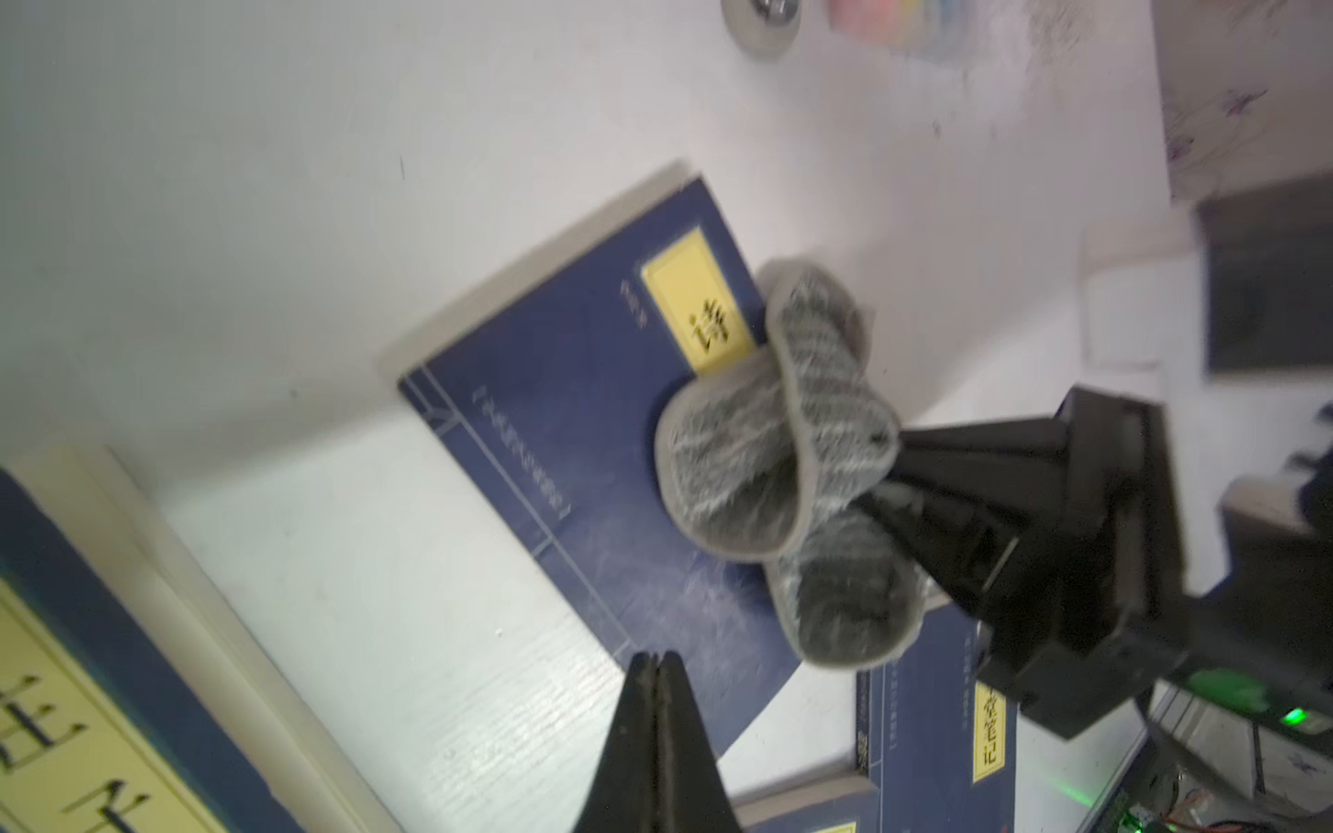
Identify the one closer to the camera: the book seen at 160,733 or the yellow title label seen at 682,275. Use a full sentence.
Of the two, the book seen at 160,733 and the yellow title label seen at 682,275, the one nearest the camera is the book.

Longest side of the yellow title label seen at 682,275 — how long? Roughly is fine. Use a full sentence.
The span of the yellow title label seen at 682,275 along its longest direction is 47 mm.

